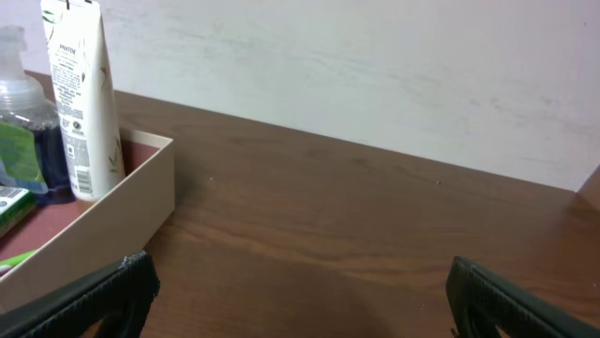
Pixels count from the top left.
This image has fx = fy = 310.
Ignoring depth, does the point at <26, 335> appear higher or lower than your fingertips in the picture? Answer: Lower
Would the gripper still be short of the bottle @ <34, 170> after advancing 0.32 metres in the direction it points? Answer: No
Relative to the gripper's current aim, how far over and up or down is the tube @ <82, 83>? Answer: Left by 0.18 metres, then up by 0.03 metres
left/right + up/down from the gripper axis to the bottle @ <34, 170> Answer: Left by 0.26 metres, then down by 0.05 metres
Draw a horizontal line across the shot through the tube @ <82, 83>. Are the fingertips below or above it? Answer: Below
